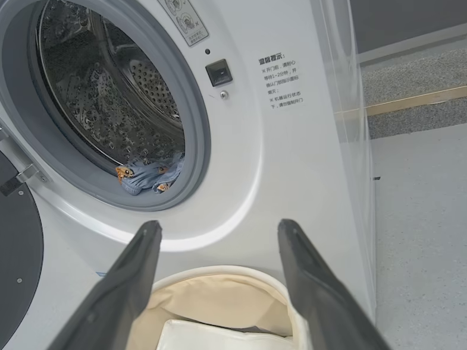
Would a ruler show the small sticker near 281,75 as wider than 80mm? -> No.
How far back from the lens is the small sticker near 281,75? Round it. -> It's roughly 26cm from the lens.
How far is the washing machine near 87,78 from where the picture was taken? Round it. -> The depth is 69cm.
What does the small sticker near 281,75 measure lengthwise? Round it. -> My estimate is 5cm.
